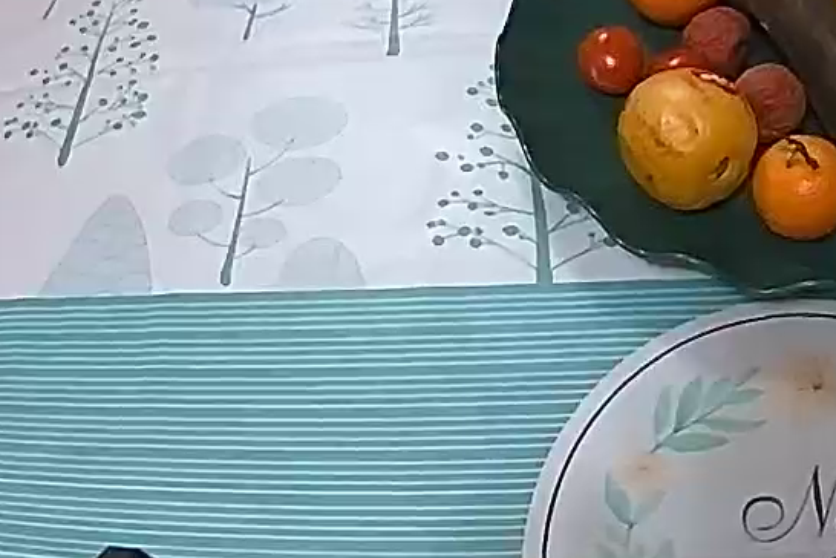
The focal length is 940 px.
1. Suppose the image were accidentally flipped horizontally. Would the yellow apple then show up to the left or right of the dark banana?
right
2. If fog creeps into the image from the top edge, which of the dark banana or the yellow apple is swallowed first?
the dark banana
3. If the image were rotated 180 degrees in its own plane, which side of the yellow apple would the dark banana be on, right or left?
left
4. If you scatter-plot the objects' pixel coordinates on matplotlib's default y-up axes without inverting them, which of the yellow apple or the dark banana is plotted higher?
the yellow apple
